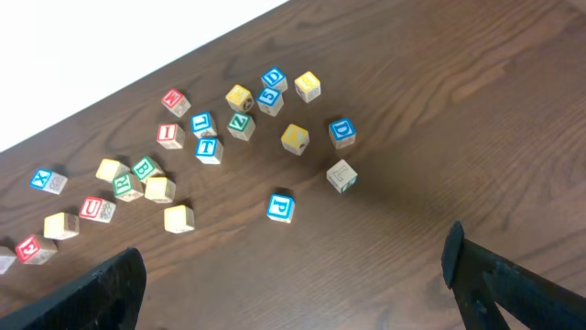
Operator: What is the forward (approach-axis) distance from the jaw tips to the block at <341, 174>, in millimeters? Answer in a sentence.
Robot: Only counting the approach direction, the block at <341, 174> is forward of the fingertip plane by 286 millimeters.
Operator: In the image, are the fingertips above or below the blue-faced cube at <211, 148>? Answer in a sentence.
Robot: The fingertips appear below the blue-faced cube at <211, 148> in the image.
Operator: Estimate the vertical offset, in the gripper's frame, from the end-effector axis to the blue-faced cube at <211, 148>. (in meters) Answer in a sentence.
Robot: The up/down offset of the blue-faced cube at <211, 148> from the tool axis, in the gripper frame, is 0.090 meters down.
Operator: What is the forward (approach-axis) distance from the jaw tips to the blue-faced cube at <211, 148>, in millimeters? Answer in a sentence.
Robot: Only counting the approach direction, the blue-faced cube at <211, 148> is forward of the fingertip plane by 336 millimeters.
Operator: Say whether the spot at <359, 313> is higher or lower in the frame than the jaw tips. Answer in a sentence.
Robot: In the frame, the spot at <359, 313> appears lower than the jaw tips.
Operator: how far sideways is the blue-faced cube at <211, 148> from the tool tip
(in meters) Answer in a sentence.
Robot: The sideways correction needed to align the end effector with the blue-faced cube at <211, 148> is 0.119 meters left.
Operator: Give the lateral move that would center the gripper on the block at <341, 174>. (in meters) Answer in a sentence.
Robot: The lateral move that lines the hand up with the block at <341, 174> is 0.066 meters right.
